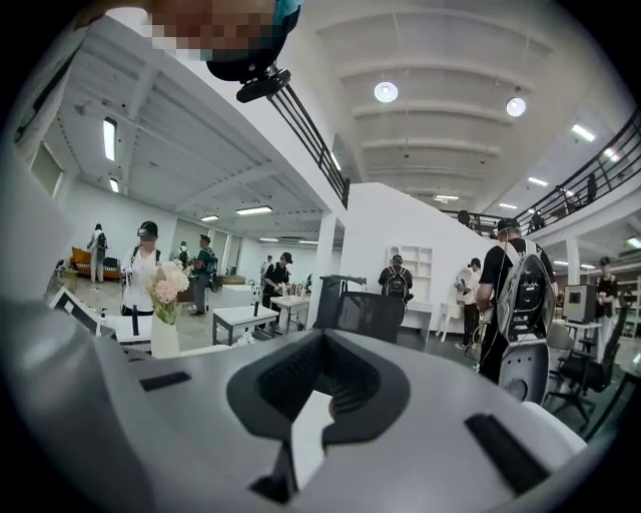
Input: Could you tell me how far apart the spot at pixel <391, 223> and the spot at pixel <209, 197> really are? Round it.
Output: 4.7 meters
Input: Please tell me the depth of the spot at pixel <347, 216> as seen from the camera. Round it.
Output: 4.1 meters
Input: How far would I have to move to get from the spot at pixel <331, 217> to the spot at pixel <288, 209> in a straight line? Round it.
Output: 1.4 meters
